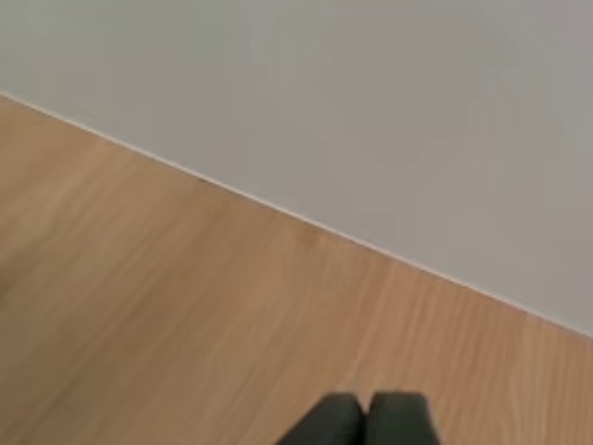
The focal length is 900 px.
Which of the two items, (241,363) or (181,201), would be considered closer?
(241,363)

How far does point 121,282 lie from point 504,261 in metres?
0.20

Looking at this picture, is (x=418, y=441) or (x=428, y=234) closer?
(x=418, y=441)

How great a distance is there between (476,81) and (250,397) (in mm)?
184

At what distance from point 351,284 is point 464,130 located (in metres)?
0.10

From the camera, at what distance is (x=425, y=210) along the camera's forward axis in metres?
0.48

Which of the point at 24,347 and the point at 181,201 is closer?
the point at 24,347

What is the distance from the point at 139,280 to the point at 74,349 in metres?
0.05

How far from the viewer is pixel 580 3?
1.286ft

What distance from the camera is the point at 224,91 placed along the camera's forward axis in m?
0.49

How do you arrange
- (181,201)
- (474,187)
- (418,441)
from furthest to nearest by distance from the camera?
(181,201) → (474,187) → (418,441)

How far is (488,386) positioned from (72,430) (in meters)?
0.19

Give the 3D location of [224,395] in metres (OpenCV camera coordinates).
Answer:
(-0.030, 0.077, 0.414)

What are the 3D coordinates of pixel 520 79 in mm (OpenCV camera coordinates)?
(108, -70, 423)

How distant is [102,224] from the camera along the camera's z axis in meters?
0.48

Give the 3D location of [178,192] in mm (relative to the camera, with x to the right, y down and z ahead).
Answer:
(-62, -17, 515)

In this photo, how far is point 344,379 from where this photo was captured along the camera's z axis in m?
0.43

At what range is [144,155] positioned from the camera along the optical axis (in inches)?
21.05

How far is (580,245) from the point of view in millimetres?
461

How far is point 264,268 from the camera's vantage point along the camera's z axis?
0.48 meters

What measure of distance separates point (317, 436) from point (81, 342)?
0.34m

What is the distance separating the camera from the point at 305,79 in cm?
46.9

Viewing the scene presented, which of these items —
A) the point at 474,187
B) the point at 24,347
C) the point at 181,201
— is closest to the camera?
the point at 24,347
